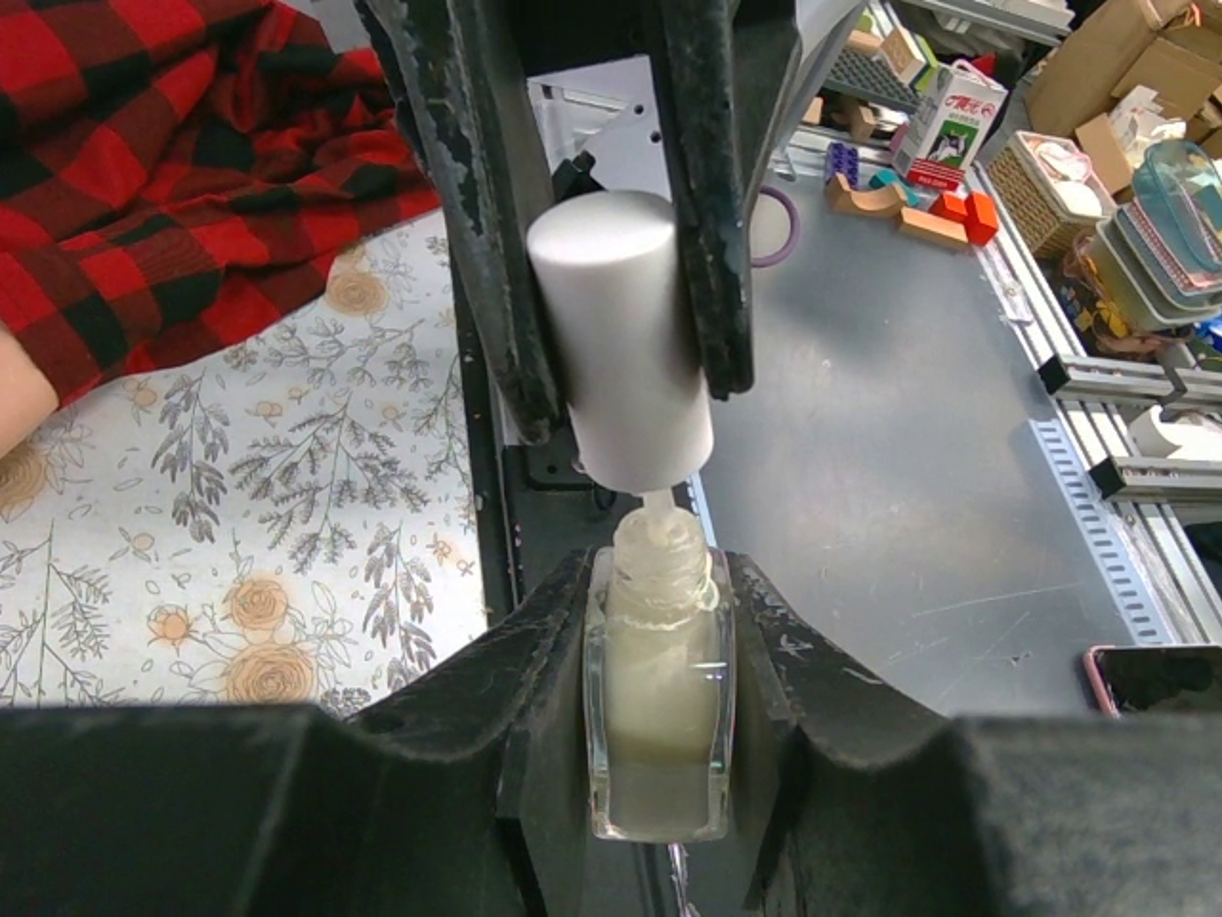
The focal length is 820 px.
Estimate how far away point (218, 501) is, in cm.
43.5
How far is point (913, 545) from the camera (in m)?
0.598
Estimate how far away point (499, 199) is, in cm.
8.1
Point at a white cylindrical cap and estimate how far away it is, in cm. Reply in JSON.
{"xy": [604, 253], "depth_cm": 7.8}
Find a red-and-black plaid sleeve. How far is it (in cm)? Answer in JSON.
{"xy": [147, 153], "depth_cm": 48.8}
